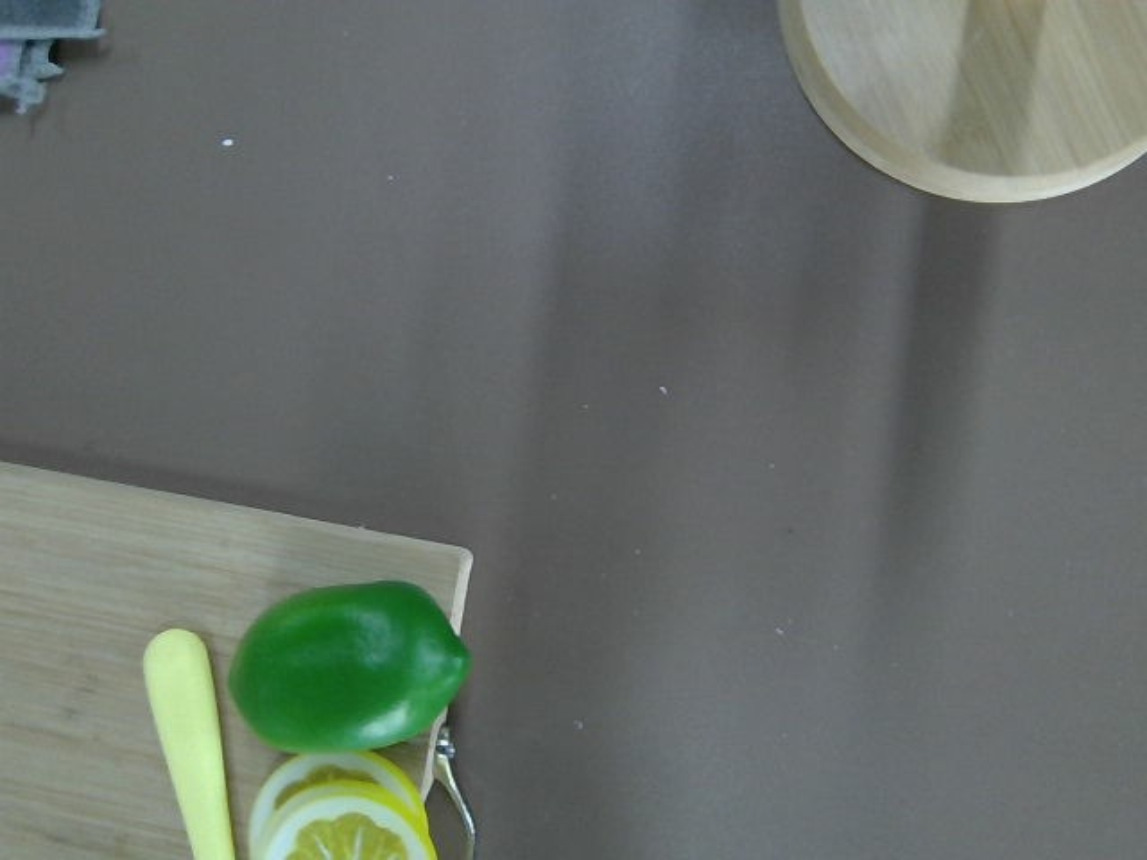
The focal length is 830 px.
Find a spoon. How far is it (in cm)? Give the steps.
Position in the image: (176, 667)
Edges: (164, 750), (219, 741)
Span in pixels = sqrt((219 - 164)**2 + (750 - 741)**2) = 56 px
Actual span ~ 1.8 cm
Depth = focal length * actual span / span in pixels = 830 * 1.8 / 56 = 26.7 cm
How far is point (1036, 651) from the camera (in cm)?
28.1
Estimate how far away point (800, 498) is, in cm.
28.8
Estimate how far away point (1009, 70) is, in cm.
27.7
